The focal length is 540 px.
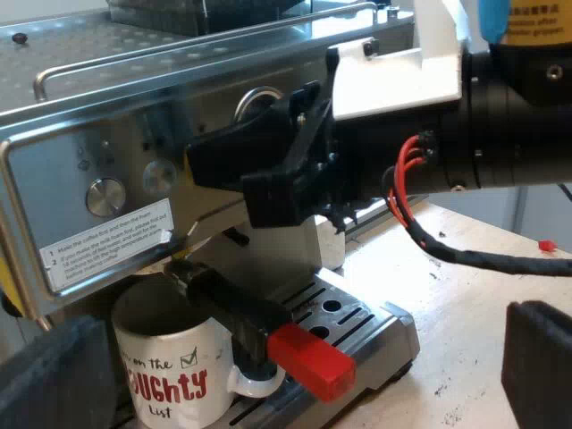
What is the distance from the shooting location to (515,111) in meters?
0.209

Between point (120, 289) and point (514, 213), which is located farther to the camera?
point (514, 213)

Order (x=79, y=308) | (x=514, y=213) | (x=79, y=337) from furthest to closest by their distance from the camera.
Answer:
(x=514, y=213)
(x=79, y=308)
(x=79, y=337)

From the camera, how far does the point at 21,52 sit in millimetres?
331

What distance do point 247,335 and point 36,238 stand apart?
4.69 inches

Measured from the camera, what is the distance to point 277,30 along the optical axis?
33.5 cm

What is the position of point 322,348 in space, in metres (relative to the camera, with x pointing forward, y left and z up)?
(0.282, -0.015, -0.063)

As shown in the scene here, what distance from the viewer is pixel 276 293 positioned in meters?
0.548

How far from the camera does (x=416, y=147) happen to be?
0.224 metres

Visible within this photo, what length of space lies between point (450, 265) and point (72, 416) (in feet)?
2.068

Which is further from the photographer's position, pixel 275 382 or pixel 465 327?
pixel 465 327

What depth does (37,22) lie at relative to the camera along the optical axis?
1.326 ft

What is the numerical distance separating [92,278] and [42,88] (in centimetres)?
9.5

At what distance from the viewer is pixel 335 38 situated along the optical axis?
0.343m

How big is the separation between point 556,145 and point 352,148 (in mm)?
79

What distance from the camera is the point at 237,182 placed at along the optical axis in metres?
0.280

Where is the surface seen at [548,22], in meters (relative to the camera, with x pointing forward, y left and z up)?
(0.188, -0.088, 0.071)

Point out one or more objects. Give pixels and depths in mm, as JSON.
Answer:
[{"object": "machine", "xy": [89, 134], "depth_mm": 250}, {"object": "tray", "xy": [380, 326], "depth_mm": 499}]
